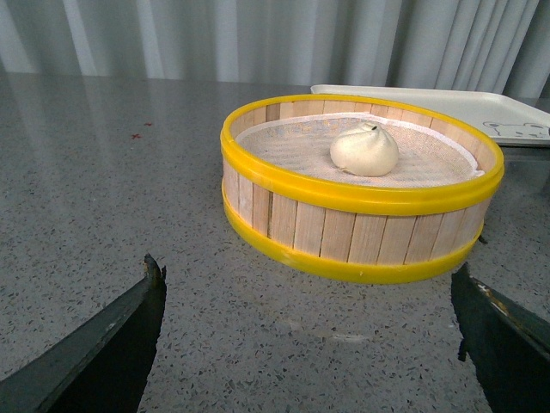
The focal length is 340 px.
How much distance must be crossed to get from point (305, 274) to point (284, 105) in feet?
0.637

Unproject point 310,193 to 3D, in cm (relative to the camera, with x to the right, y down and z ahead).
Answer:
(2.0, -1.0, 19.3)

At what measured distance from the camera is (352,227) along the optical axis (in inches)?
7.78

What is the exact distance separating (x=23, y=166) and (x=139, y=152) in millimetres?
109

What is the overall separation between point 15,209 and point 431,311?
0.314 metres

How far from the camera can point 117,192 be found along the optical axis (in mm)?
301

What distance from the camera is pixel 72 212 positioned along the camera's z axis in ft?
0.891

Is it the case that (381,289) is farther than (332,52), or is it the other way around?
(332,52)

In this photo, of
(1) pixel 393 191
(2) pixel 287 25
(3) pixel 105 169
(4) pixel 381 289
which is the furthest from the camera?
(2) pixel 287 25

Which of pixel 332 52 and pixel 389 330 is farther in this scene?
pixel 332 52

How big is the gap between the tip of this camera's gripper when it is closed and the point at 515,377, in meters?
0.054

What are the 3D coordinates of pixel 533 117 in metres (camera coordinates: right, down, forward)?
(0.442, -0.161, 0.580)

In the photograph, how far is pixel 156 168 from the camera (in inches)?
13.54

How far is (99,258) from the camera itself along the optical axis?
22.6cm

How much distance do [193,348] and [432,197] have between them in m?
0.150

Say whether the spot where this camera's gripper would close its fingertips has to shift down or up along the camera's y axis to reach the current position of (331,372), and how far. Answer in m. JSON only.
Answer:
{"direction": "down", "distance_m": 0.056}

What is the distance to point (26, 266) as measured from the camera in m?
0.217

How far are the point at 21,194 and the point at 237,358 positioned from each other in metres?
0.250

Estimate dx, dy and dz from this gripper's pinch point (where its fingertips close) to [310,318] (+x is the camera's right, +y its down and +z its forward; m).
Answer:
(0.011, 0.039, 0.090)

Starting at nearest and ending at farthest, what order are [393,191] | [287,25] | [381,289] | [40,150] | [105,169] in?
[393,191], [381,289], [105,169], [40,150], [287,25]

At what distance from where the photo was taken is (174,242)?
0.804 ft

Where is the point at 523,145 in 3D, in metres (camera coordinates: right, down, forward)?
(0.341, -0.090, 0.466)

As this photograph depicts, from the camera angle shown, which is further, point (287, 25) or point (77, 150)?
point (287, 25)

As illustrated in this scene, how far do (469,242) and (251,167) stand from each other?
0.155 meters

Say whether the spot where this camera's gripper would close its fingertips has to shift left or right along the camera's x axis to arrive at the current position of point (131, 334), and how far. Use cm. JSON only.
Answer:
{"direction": "left", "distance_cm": 4.2}

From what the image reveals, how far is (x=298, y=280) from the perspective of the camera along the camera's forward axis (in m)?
0.218

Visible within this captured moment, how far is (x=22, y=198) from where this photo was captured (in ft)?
0.938
